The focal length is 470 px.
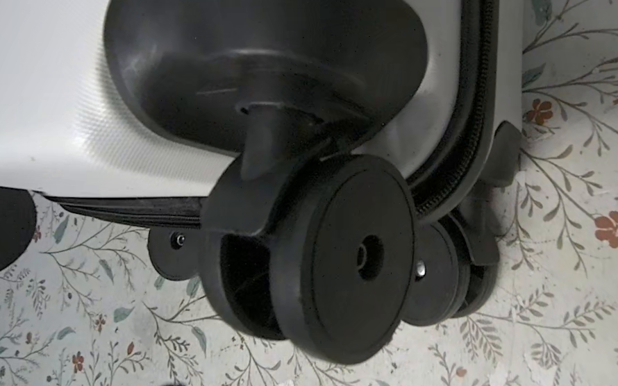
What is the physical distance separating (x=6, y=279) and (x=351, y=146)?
0.62 meters

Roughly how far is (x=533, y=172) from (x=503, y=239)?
0.04 metres

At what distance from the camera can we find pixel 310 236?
0.396 ft

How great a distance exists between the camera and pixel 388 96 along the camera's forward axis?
14.1 cm

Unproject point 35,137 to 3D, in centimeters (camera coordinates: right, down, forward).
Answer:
(-8.1, -1.8, 16.8)

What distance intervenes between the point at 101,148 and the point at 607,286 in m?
0.24

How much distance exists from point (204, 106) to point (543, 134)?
0.653 feet

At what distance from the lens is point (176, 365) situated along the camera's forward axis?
44.2 centimetres

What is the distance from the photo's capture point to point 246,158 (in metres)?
0.14

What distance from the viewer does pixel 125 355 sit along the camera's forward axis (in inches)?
19.22

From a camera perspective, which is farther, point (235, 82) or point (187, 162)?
point (187, 162)

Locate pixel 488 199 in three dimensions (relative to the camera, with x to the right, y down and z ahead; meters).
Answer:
(0.109, 0.004, 0.269)

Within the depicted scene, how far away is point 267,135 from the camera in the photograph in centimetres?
13.2

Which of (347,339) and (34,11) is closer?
(347,339)

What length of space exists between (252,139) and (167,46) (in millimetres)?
33

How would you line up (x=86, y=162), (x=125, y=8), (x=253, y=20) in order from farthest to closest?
1. (x=86, y=162)
2. (x=125, y=8)
3. (x=253, y=20)

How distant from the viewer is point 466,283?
238 millimetres

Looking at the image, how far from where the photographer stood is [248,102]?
13.4 centimetres

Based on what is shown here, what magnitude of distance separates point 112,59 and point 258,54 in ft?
0.17

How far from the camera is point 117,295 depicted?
509mm

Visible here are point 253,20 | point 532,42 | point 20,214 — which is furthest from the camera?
point 20,214

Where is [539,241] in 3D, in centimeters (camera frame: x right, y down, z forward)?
(13.2, 2.7, 25.1)
